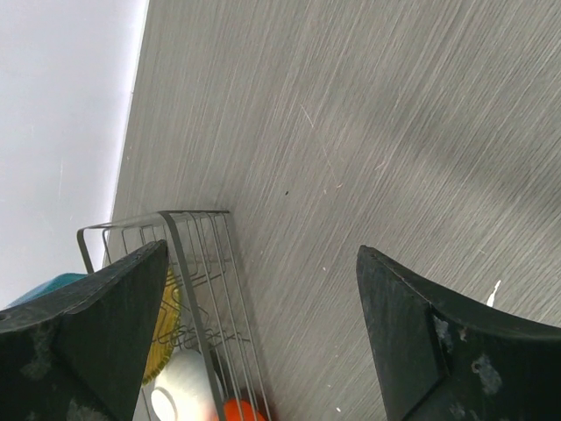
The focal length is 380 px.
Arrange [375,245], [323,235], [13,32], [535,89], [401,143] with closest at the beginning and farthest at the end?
[535,89]
[401,143]
[375,245]
[323,235]
[13,32]

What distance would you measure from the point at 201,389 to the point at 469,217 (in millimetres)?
404

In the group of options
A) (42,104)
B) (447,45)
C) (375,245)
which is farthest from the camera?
(42,104)

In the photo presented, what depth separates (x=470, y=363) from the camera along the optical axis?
0.069m

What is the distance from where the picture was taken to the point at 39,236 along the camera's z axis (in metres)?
0.647

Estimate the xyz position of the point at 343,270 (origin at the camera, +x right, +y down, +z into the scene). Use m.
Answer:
(0.067, 0.064, 0.408)

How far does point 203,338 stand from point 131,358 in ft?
1.023

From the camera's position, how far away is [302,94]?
15.73 inches

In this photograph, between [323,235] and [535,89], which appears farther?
[323,235]

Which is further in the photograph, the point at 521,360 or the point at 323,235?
the point at 323,235

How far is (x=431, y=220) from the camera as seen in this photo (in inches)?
13.43

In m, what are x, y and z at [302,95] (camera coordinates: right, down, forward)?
(0.023, -0.121, 0.400)

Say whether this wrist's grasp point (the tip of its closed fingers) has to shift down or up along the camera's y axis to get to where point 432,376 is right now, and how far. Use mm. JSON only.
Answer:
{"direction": "down", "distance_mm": 19}

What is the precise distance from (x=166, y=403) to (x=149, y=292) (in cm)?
46.9

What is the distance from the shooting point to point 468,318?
0.261 ft

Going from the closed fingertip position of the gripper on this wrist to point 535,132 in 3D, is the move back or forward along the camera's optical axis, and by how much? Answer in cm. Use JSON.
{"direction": "forward", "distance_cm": 13.4}

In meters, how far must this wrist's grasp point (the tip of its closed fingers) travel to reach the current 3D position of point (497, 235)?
0.244

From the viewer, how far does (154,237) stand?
62.3 cm

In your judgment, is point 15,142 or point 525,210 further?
point 15,142

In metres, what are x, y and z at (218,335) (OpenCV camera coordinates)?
(-0.093, 0.187, 0.562)

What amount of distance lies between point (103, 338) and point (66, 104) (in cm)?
56.3

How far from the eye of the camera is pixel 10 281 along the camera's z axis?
0.657 m

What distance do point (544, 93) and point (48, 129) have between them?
60.4 cm

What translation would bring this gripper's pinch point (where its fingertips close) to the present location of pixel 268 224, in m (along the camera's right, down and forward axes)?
(-0.006, 0.000, 0.313)

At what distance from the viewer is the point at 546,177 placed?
28.3 centimetres

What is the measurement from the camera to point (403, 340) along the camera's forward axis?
0.100 m

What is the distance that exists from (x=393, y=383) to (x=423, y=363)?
0.083 feet
